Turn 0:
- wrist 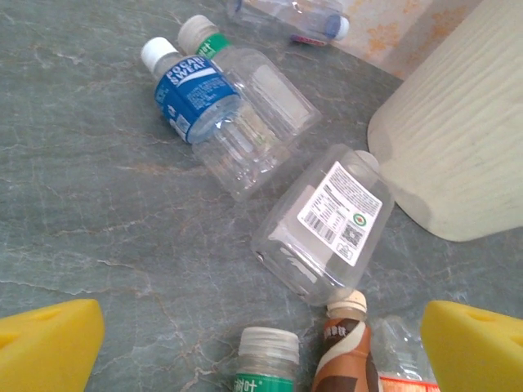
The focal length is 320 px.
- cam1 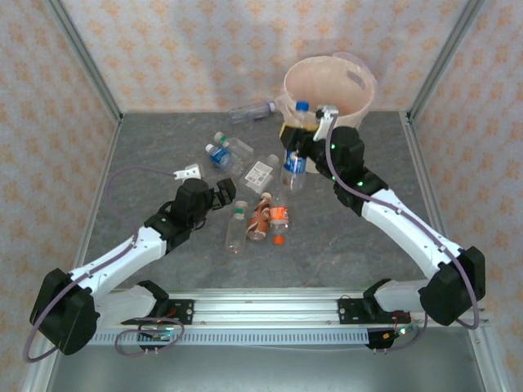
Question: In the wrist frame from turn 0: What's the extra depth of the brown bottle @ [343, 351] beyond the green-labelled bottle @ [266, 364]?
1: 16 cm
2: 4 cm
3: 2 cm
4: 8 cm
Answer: 2: 4 cm

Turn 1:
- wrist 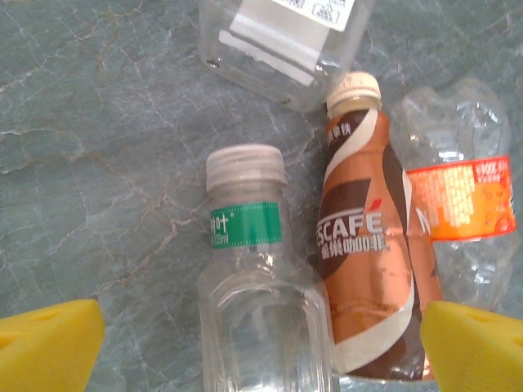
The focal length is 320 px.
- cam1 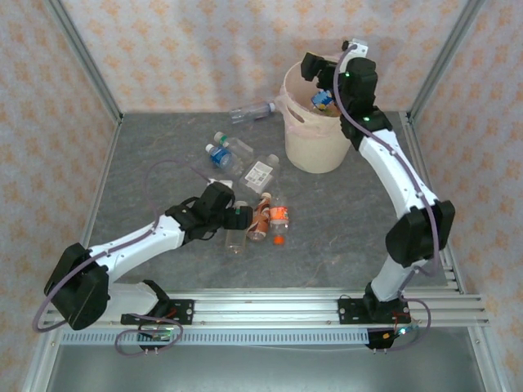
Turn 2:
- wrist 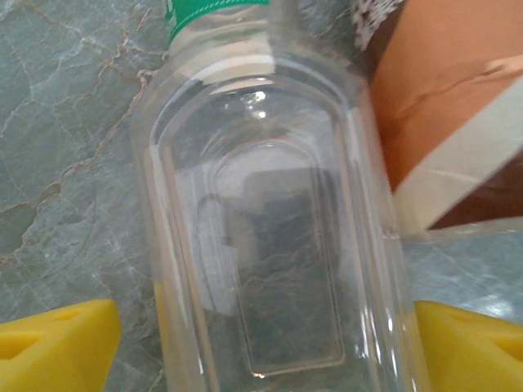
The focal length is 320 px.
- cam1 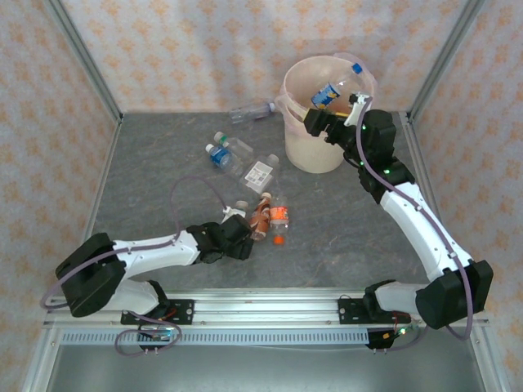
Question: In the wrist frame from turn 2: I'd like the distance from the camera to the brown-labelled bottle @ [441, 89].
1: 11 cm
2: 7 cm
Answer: 2: 7 cm

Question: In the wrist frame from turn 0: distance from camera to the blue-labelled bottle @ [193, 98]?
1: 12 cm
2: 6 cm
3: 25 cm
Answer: 3: 25 cm

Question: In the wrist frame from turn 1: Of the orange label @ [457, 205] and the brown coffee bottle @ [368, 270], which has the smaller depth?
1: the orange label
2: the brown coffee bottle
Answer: 2: the brown coffee bottle

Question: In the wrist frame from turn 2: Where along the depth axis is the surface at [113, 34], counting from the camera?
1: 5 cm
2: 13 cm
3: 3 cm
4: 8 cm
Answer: 2: 13 cm

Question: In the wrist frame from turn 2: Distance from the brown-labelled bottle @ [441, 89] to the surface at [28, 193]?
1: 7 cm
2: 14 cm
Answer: 2: 14 cm

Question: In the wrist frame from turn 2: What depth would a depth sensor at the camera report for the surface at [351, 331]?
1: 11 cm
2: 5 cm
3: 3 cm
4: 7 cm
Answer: 1: 11 cm

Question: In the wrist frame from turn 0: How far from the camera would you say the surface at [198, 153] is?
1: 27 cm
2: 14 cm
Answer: 1: 27 cm

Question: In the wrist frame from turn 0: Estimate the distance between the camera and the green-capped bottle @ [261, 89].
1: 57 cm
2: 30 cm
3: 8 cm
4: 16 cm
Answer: 2: 30 cm

